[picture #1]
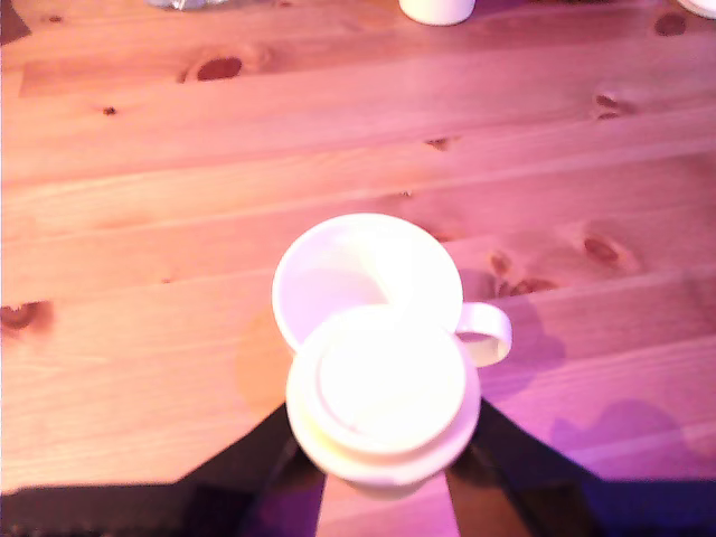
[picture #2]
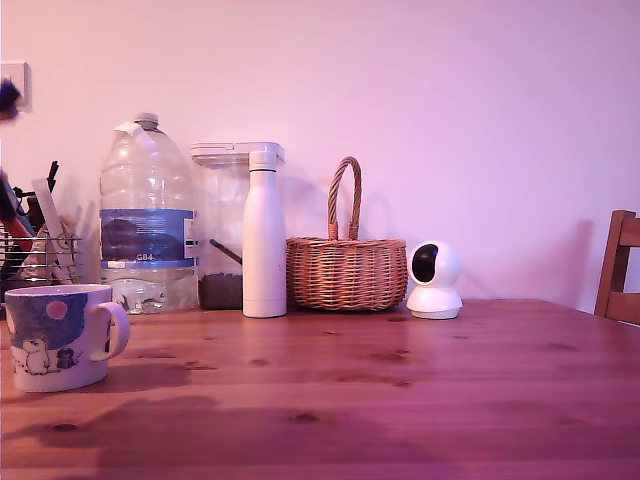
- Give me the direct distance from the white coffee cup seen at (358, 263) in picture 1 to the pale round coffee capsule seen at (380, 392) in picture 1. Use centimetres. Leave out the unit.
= 16
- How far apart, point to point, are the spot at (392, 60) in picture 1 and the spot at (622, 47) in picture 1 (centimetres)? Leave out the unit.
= 21
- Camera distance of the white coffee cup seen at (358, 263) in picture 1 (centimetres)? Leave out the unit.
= 25
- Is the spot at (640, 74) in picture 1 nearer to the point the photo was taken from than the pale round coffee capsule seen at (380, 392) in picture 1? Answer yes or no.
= No
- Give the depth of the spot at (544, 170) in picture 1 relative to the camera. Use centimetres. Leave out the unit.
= 37
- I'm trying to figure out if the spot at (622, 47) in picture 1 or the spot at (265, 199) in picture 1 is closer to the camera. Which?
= spot at (265, 199) in picture 1
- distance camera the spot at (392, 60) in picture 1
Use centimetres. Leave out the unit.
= 43
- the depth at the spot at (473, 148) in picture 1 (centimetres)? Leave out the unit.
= 38
